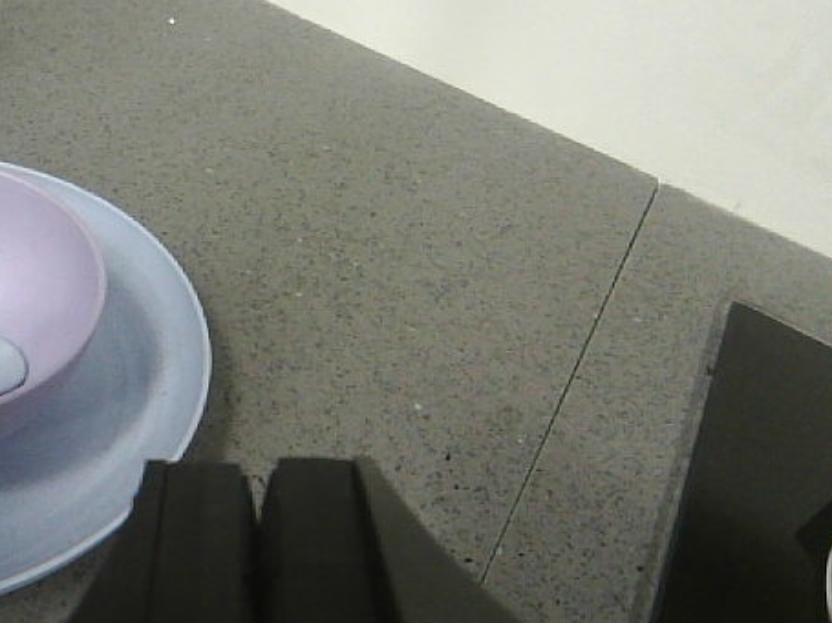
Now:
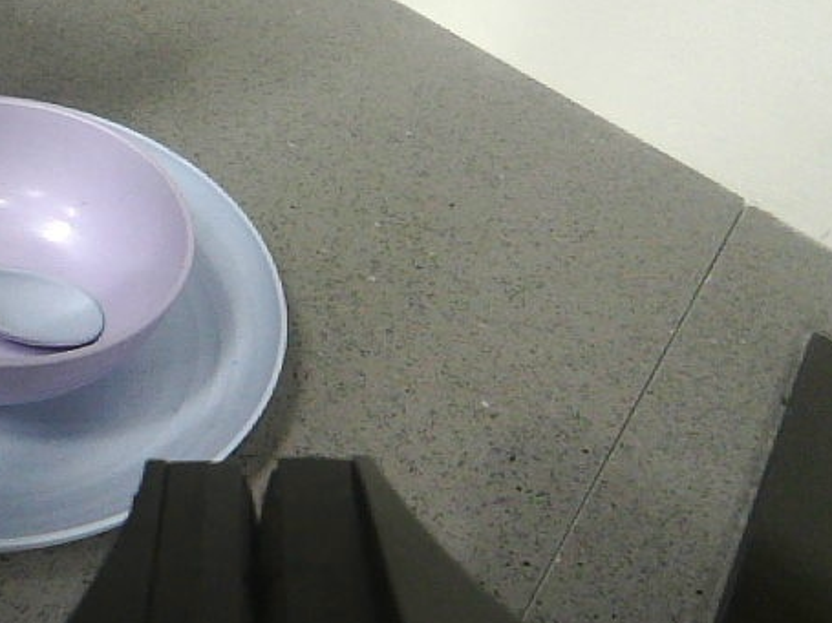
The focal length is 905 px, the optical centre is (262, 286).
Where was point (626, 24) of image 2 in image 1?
[525, 22]
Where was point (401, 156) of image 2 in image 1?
[319, 171]
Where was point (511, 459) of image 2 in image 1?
[446, 458]
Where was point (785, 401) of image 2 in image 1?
[710, 371]
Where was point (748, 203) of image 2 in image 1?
[662, 182]
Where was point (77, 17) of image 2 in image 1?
out of view
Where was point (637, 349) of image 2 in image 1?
[563, 336]
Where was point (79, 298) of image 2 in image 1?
[0, 346]
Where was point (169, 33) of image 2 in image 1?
[79, 73]
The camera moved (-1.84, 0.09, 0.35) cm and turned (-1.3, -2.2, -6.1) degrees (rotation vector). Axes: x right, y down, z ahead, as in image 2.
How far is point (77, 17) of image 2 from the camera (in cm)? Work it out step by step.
Same point in image 1: out of view, so can't triangulate
Depth by eye ≈ 54.1 cm
